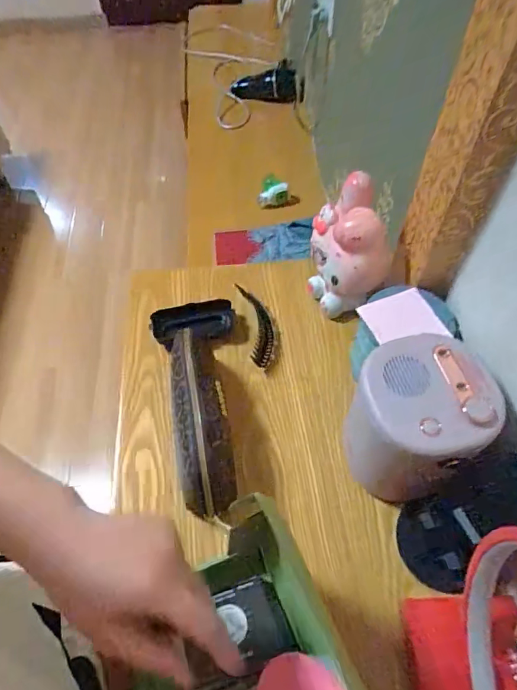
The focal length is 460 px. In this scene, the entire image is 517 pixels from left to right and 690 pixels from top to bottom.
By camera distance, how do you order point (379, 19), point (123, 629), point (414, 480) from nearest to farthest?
1. point (123, 629)
2. point (414, 480)
3. point (379, 19)

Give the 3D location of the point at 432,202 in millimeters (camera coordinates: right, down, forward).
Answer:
(185, -153, 495)

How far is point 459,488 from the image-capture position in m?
0.473

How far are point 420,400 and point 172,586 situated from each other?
251mm

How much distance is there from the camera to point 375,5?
70.8cm

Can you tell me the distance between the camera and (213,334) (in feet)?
2.094

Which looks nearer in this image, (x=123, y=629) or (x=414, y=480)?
(x=123, y=629)

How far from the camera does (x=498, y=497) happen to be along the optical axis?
45.2 cm

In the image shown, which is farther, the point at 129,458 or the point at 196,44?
the point at 196,44

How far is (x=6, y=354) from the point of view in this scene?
1.627 m

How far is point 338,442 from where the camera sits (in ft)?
1.897

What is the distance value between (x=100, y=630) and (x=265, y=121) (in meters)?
1.493

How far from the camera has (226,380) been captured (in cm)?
59.6

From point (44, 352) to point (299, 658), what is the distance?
160.6cm

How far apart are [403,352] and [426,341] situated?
25 mm

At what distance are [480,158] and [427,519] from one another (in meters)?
0.351

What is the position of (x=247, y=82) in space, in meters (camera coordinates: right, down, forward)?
(-0.034, -0.820, 1.448)

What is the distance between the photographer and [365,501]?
1.689 feet

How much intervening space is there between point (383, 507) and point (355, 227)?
31.1 cm

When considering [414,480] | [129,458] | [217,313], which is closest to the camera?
[414,480]

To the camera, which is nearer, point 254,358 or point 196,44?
point 254,358

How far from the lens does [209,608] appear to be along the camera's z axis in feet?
0.921

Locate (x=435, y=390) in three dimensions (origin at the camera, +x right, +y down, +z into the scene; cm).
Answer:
(15.7, 4.0, 41.0)
